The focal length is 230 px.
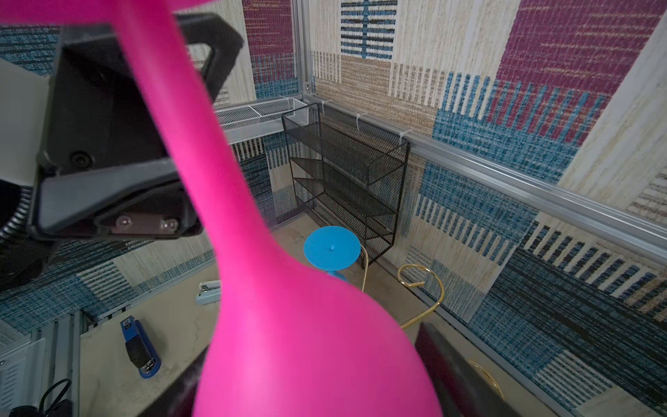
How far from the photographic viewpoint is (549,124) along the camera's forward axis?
1.120 feet

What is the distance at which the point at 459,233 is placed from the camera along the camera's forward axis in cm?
53.0

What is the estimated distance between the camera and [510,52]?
340mm

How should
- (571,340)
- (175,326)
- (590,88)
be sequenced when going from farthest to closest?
1. (175,326)
2. (571,340)
3. (590,88)

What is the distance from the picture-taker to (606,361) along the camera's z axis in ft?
1.318

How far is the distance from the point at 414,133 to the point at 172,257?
0.755m

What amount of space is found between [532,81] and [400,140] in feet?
0.705

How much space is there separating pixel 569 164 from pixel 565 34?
162 mm

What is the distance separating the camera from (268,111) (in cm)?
66.9

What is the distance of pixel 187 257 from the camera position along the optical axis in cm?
75.3

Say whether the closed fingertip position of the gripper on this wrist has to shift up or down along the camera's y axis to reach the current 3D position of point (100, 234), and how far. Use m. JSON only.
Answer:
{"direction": "up", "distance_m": 0.039}

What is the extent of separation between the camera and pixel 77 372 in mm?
514

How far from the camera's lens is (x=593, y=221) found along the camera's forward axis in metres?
0.313

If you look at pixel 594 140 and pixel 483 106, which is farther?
pixel 483 106

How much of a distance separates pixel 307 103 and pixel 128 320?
2.287 ft

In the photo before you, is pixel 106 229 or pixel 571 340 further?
pixel 571 340

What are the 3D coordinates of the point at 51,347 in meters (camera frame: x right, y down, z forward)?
(-0.653, 0.310, 0.550)

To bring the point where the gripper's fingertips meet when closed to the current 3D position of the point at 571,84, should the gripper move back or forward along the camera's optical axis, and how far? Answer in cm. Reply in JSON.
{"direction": "forward", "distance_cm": 21.3}

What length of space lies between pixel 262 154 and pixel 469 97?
1.896ft

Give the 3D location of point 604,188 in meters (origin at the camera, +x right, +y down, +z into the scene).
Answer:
(0.384, -0.023, 0.327)

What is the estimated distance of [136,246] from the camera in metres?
0.641

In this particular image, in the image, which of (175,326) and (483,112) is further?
(175,326)

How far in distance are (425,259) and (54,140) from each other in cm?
67.1

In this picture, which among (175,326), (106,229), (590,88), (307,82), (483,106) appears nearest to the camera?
(106,229)

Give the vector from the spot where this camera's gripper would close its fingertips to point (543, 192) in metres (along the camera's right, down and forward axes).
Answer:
(0.310, -0.069, 0.244)

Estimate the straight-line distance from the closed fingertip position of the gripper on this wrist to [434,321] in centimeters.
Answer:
60.6

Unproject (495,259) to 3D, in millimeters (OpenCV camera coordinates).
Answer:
(346, 103, 488)
